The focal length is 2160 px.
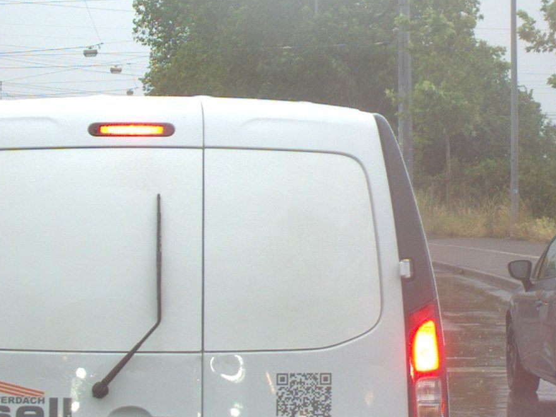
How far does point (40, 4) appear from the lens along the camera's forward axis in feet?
19.1

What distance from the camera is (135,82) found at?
5767 millimetres

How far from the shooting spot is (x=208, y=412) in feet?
18.9

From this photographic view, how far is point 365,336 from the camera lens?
19.1ft

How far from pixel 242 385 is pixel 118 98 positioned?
2.73ft

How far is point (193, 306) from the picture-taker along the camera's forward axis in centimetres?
576

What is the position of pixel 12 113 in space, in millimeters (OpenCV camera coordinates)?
(-716, -254, 5848)

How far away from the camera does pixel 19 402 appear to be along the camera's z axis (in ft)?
18.9

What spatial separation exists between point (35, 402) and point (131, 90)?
0.86 metres

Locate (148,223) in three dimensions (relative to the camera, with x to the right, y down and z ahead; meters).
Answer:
(-0.35, 0.04, 5.77)

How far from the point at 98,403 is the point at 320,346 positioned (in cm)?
61

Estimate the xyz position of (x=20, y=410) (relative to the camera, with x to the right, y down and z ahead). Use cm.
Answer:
(-69, 54, 576)

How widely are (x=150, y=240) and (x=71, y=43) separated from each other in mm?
562

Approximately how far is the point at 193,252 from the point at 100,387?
0.43 meters

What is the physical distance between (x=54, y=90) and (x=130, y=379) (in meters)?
0.80

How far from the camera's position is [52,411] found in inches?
227

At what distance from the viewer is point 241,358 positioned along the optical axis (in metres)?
5.74

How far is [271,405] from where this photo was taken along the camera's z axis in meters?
5.76
